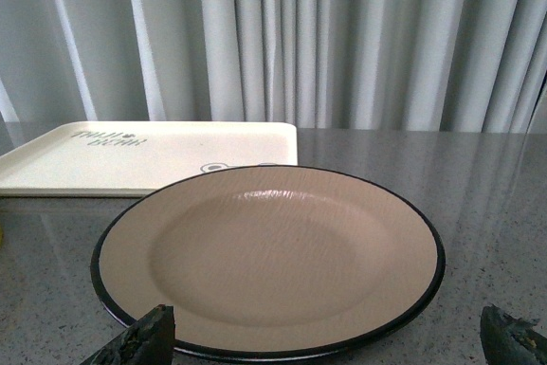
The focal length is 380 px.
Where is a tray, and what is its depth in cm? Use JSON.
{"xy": [84, 158], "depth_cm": 51.3}
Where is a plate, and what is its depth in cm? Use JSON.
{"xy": [279, 263], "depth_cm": 27.8}
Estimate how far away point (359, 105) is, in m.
0.64
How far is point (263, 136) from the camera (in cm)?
59.3
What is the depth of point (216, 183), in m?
0.33
